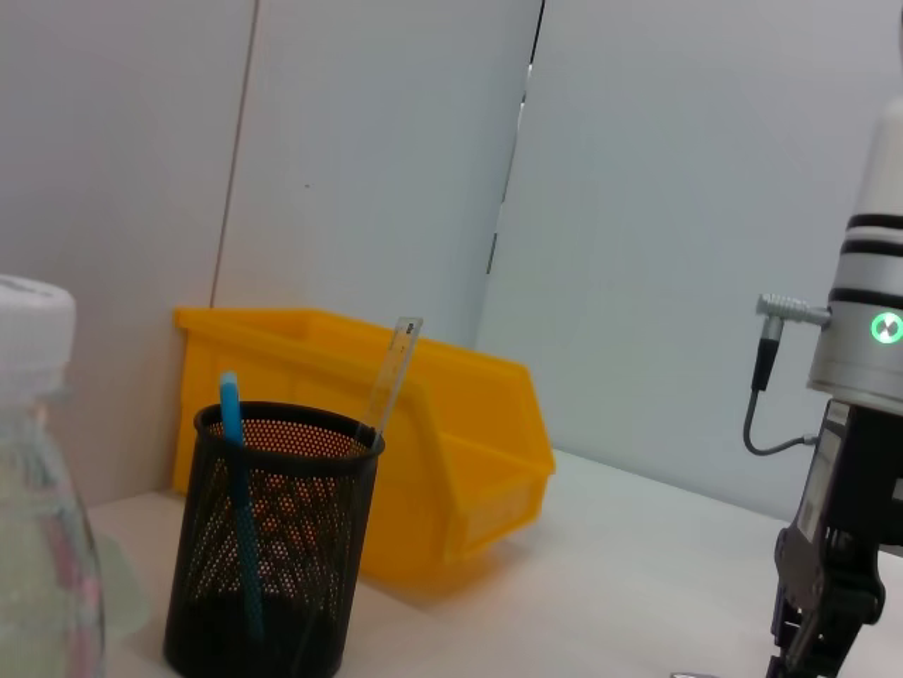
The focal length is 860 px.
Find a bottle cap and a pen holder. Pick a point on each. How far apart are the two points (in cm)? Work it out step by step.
Bottle cap: pixel (31, 328), depth: about 14.5 cm
Pen holder: pixel (270, 540), depth: about 34.3 cm
Offset across the image: about 8.1 cm
Depth offset = 34.3 - 14.5 = 19.8 cm
Total distance = sqrt(offset across the image^2 + depth offset^2) = sqrt(8.1^2 + 19.8^2) = 21.4 cm
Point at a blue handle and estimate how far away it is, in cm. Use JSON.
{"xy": [230, 406], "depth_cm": 34.8}
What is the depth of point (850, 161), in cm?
75.4
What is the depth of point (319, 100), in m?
0.606
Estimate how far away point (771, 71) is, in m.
0.777
